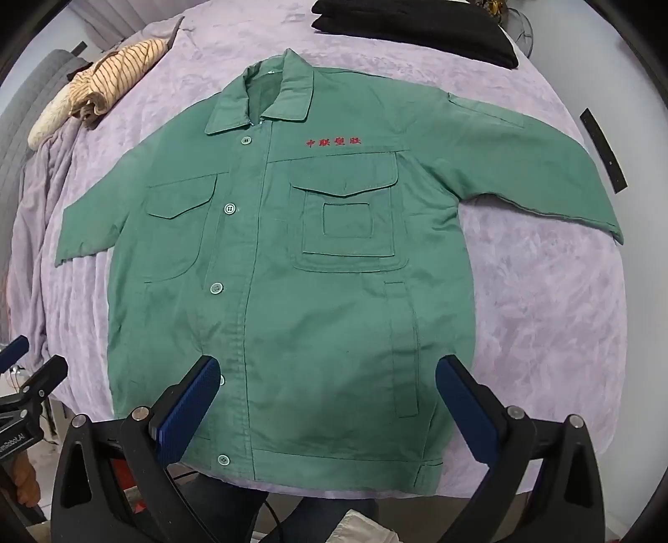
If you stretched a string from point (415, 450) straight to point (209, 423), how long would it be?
Close to 23.7 cm.
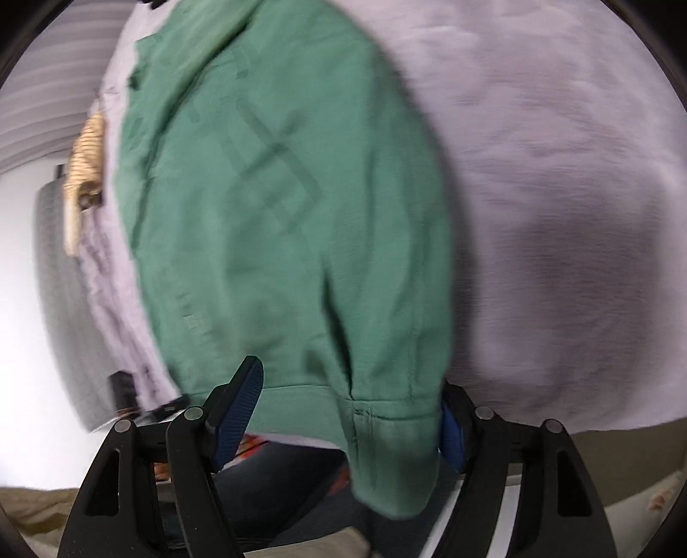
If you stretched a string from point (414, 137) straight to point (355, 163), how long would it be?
Close to 2.6 cm.
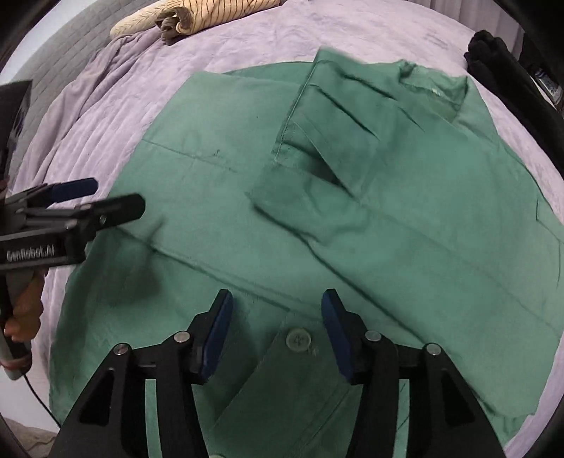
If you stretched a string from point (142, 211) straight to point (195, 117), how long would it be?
Close to 12.3 cm.
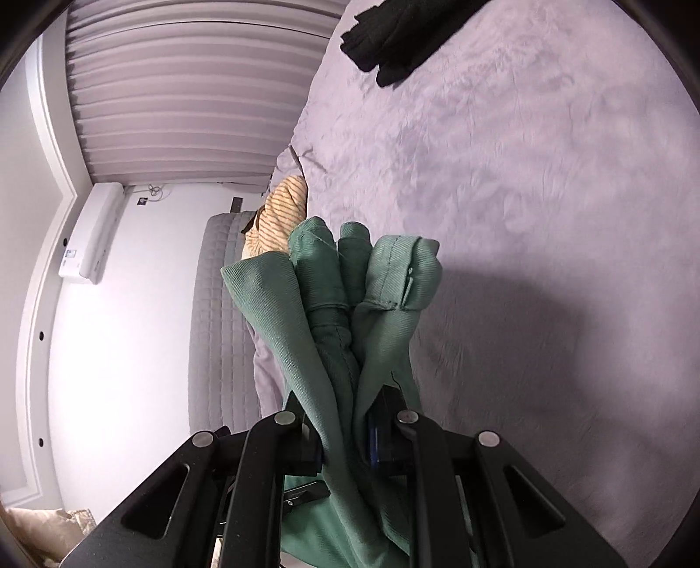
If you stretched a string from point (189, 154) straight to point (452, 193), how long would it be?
Close to 215.8 cm.
